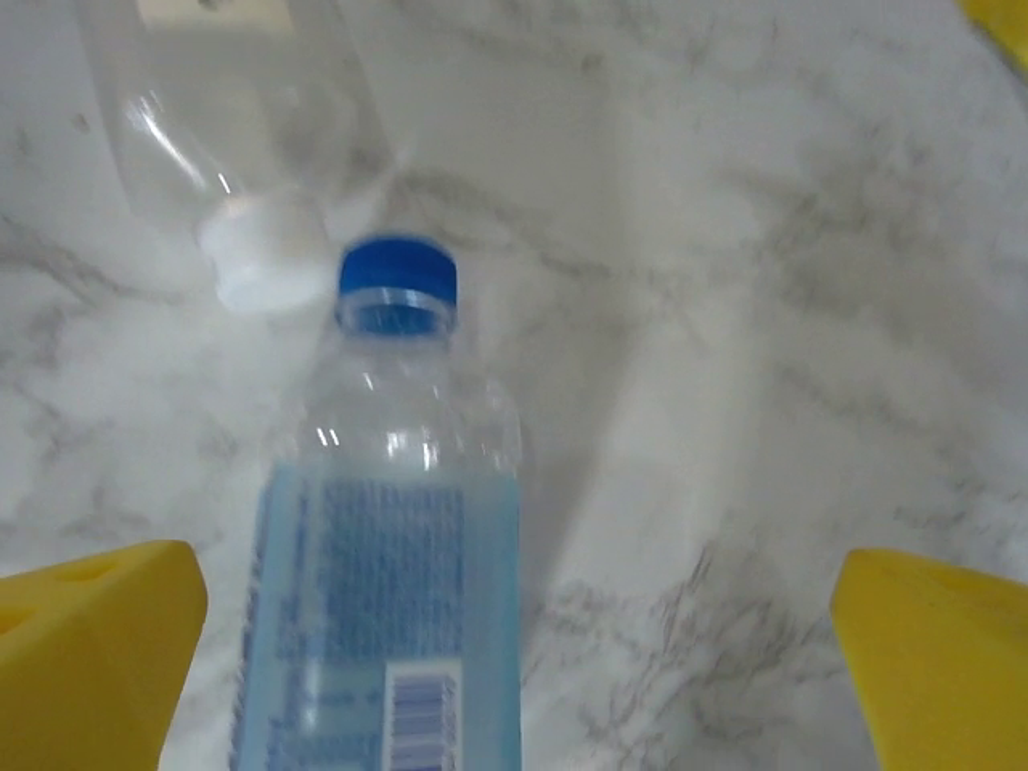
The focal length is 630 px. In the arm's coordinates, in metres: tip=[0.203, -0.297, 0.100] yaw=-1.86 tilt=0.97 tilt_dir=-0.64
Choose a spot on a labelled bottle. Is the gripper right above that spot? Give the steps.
Labelled bottle: pixel (379, 646)
Where the gripper would land: (416, 592)
Gap right in the picture ≈ -0.007 m
Gap up in the picture ≈ -0.011 m
Picture right, in the arm's axes = (cos(yaw), sin(yaw)) = (cos(-1.86), sin(-1.86)) = (-0.285, -0.958)
Picture up, in the arm's axes = (-sin(yaw), cos(yaw)) = (0.958, -0.285)
Move = gap right × picture right + gap up × picture up = -0.007 × (-0.285, -0.958) + (-0.011) × (0.958, -0.285) = (-0.009, 0.010) m
Goal = tip + move = (0.203, -0.297) + (-0.009, 0.010) = (0.194, -0.287) m
Distance to move = √((-0.009)² + 0.010²) = 0.013 m
Lined up (within 0.02 m)? 0.013 < 0.02, so yes
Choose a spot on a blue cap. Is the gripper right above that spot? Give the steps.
Blue cap: pixel (412, 264)
Where the gripper would land: (416, 592)
Gap right in the picture ≈ -0.007 m
Gap up in the picture ≈ 0.080 m
Picture right, in the arm's axes = (cos(yaw), sin(yaw)) = (cos(-1.86), sin(-1.86)) = (-0.285, -0.958)
Picture up, in the arm's axes = (-sin(yaw), cos(yaw)) = (0.958, -0.285)
Move = gap right × picture right + gap up × picture up = -0.007 × (-0.285, -0.958) + 0.080 × (0.958, -0.285) = (0.079, -0.016) m
Goal = tip + move = (0.203, -0.297) + (0.079, -0.016) = (0.282, -0.313) m
Distance to move = √(0.079² + (-0.016)²) = 0.081 m
Lined up (within 0.02 m)? 0.081 ≥ 0.02, so no
